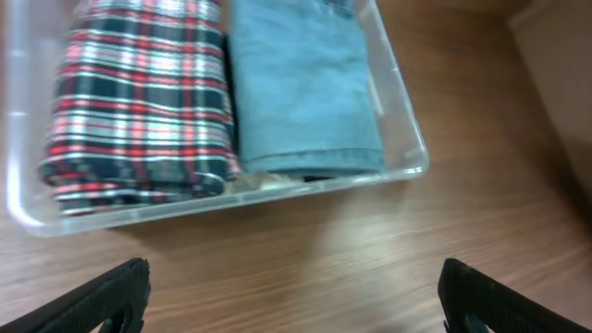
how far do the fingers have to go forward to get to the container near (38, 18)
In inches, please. 9.0 in.
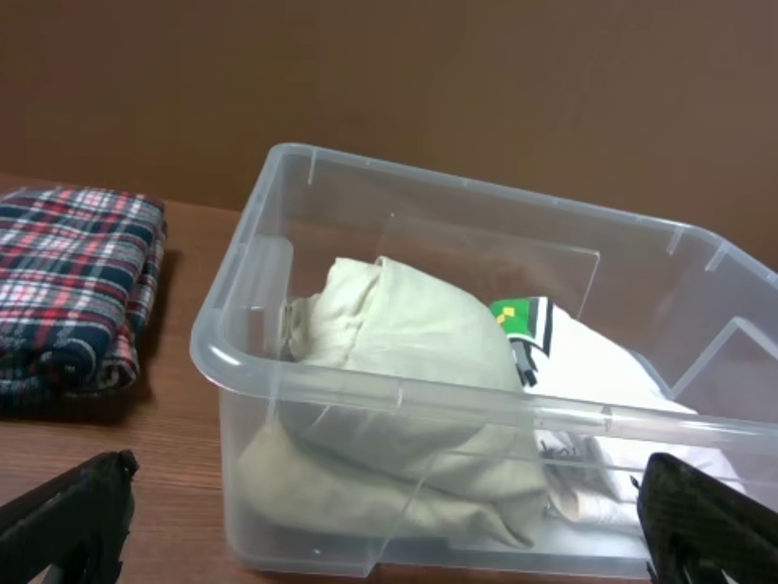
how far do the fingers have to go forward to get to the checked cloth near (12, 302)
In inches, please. 7.5 in.
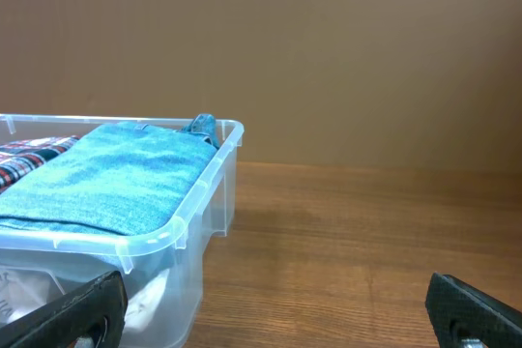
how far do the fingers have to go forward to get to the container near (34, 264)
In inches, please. 4.1 in.
